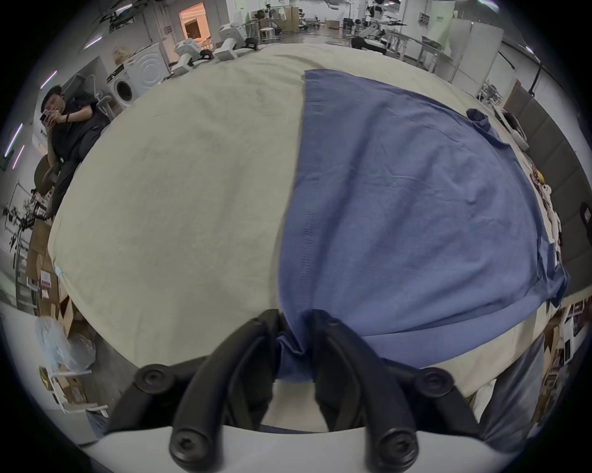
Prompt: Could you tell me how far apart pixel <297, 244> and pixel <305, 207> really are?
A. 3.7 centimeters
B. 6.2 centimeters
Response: A

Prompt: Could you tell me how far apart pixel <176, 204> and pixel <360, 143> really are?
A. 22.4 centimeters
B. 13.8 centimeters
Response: A

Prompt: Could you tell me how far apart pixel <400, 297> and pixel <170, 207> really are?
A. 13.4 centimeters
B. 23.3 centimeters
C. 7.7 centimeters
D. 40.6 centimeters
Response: B

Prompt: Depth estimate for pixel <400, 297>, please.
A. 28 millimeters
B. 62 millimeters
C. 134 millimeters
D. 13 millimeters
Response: C

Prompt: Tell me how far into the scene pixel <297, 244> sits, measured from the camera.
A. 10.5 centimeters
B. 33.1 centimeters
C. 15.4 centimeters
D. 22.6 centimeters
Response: C

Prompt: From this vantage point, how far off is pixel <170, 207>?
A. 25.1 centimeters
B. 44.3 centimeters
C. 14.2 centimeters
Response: C

